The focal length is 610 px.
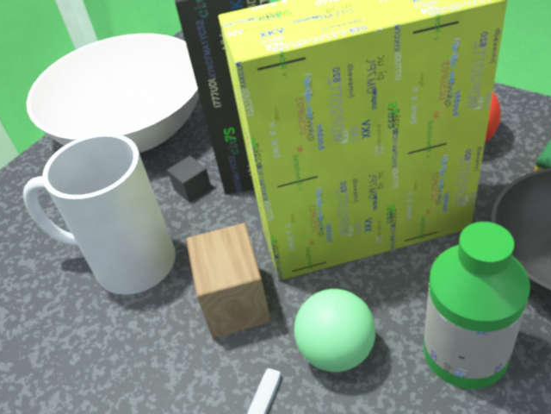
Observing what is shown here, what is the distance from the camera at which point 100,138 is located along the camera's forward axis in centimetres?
47.8

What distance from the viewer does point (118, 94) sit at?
696 mm

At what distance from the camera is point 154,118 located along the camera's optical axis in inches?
26.34

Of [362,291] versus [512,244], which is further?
[362,291]

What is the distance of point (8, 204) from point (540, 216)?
49.2 cm

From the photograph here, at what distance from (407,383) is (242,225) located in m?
0.167

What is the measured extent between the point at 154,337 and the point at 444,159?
0.259m

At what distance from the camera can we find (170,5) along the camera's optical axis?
8.642ft

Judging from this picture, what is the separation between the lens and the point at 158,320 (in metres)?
0.490

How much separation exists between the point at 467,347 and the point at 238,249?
0.573 feet

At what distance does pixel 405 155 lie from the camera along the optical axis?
43.6cm

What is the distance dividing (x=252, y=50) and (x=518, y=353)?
10.99 inches

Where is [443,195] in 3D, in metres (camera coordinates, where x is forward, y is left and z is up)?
(0.476, -0.132, 0.009)

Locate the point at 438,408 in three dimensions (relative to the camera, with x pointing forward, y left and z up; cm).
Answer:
(41.1, -11.0, -13.6)

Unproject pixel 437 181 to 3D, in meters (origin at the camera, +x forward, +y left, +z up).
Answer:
(0.463, -0.123, 0.019)

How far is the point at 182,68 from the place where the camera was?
2.209ft

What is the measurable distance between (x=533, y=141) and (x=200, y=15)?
33.7 cm

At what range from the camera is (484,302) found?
0.355m

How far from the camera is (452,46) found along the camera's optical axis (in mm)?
379
